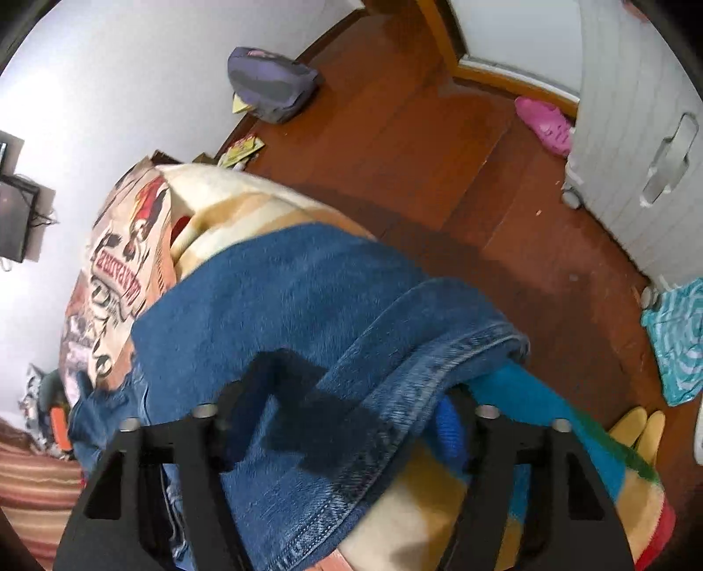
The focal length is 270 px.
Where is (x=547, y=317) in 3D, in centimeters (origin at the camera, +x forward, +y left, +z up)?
(47.6, -45.7, -6.1)

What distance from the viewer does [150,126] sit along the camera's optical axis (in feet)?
2.900

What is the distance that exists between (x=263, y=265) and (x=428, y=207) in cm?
63.2

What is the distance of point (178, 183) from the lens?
354mm

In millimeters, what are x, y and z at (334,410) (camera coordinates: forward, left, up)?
(93, 3, -44)

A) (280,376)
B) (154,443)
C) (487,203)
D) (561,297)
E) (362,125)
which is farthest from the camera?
(362,125)

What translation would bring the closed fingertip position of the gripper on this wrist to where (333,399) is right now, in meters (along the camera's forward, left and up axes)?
(-0.035, 0.005, -0.004)

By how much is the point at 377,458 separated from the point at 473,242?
0.628 metres

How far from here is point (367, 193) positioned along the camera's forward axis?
78.0cm

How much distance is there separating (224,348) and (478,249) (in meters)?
0.615

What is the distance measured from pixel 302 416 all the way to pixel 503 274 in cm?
60.0

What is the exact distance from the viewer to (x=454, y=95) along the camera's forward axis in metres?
0.689

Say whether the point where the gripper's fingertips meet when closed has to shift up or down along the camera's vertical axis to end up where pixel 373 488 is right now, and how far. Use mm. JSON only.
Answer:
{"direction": "down", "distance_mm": 30}

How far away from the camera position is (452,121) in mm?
681

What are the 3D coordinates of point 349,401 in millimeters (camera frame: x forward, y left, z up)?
(93, -3, -40)

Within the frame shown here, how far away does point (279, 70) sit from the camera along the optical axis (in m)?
0.895

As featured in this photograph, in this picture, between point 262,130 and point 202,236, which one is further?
point 262,130

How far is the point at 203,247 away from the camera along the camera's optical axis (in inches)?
7.17

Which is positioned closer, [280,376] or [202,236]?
[280,376]

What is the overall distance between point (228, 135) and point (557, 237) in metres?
1.530

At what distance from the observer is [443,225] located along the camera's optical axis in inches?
25.29

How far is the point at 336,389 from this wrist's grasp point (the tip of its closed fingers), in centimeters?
3.4

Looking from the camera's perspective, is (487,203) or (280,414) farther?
(487,203)

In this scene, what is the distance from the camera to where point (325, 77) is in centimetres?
106.6

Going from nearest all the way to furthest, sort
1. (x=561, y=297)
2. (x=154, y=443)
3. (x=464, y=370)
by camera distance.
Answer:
(x=154, y=443) → (x=464, y=370) → (x=561, y=297)

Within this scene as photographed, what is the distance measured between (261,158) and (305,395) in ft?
4.171

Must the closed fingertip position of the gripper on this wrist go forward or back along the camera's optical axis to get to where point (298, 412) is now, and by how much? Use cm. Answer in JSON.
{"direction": "back", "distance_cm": 3.2}
